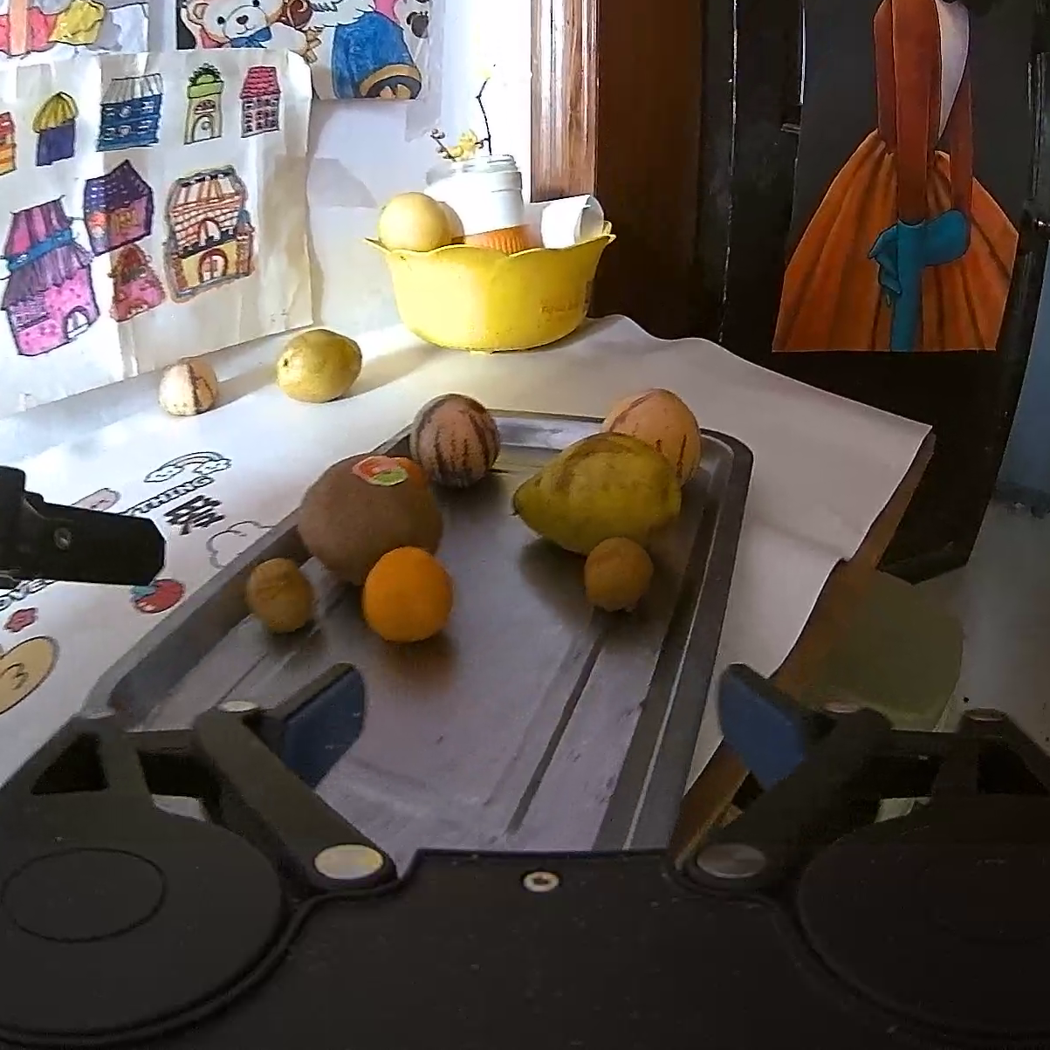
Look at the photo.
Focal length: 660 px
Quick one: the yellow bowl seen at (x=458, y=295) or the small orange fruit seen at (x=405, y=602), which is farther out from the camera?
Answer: I think the yellow bowl.
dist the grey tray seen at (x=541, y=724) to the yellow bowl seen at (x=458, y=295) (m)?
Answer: 0.369 meters or so.
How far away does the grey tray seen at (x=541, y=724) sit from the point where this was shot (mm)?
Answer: 206 millimeters or so.
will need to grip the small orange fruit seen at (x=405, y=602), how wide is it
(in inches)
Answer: That'd be about 1.3 inches.
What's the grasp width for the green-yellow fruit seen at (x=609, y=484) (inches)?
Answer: That'd be about 2.3 inches.
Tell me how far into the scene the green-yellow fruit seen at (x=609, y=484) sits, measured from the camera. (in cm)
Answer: That's 25.2 centimeters.
